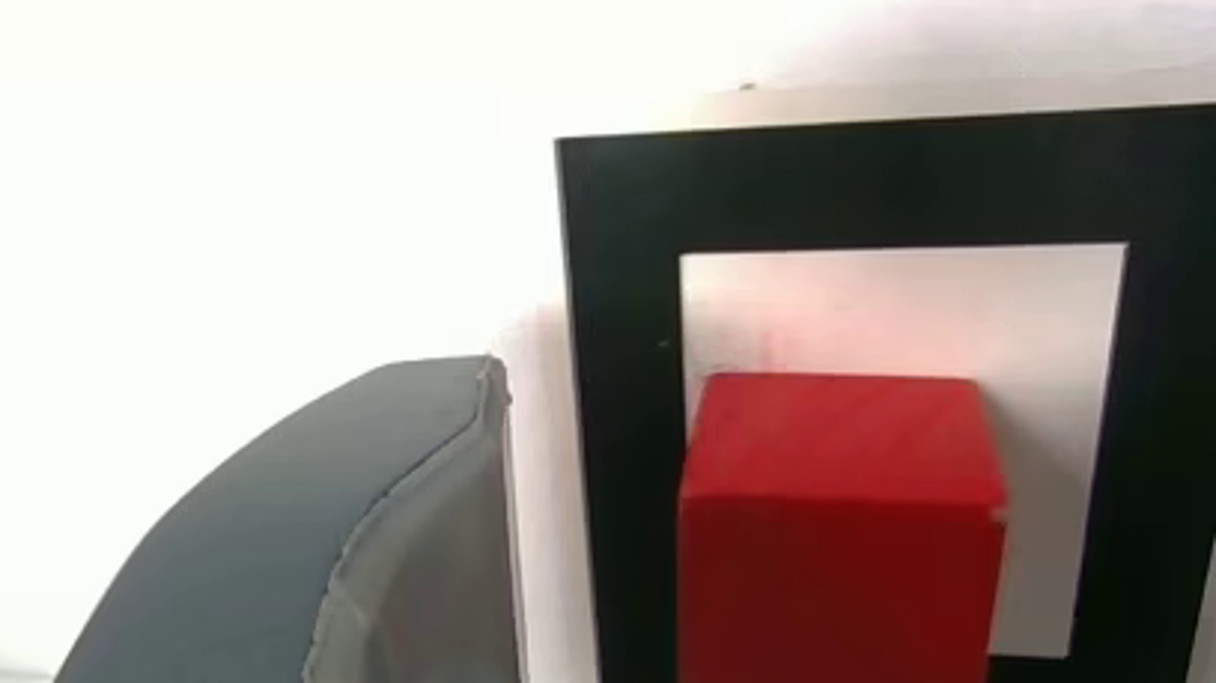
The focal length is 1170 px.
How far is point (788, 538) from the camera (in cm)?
15.0
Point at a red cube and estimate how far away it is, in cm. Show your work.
Pixel: (841, 496)
Edge pixels: (681, 554), (999, 569)
Size in pixels = √((999 − 681)² + (569 − 554)²) = 318 px
Real size ≈ 4.0 cm
Depth = focal length × real size ÷ size in pixels = 1170 × 4.0 ÷ 318 = 14.7 cm
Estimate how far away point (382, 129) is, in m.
0.179
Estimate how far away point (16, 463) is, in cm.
22.9
